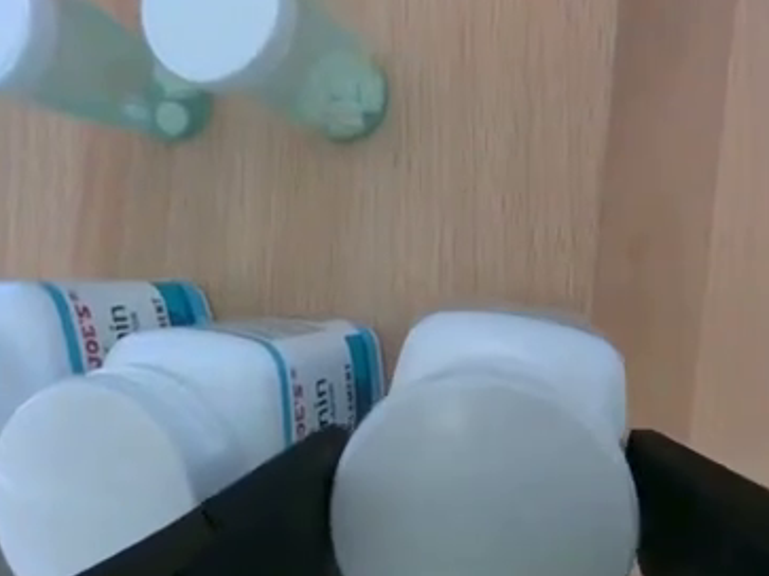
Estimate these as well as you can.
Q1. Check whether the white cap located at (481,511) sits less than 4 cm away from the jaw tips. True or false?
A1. true

